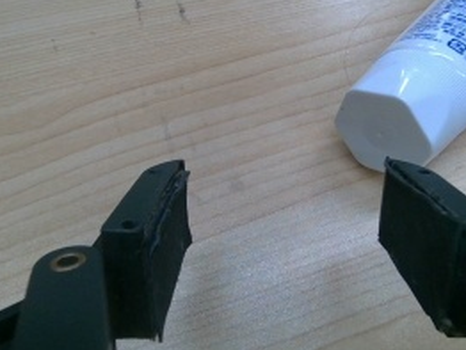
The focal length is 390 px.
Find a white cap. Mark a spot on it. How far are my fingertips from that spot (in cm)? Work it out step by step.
Where the fingertips would meet: at (278, 192), depth ≈ 11.4 cm
White cap: at (409, 105), depth ≈ 11.6 cm
Ahead = object depth − fingertip depth = 11.6 − 11.4 = 0.2 cm
Right of the fingertips ≈ 4.0 cm
Down from the fingertips ≈ -2.6 cm
Total distance = √(ahead² + right² + down²) = √(0.2² + 4.0² + (-2.6)²) = 4.8 cm
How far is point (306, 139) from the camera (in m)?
0.157
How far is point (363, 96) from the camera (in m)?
0.124
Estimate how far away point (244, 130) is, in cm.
16.0
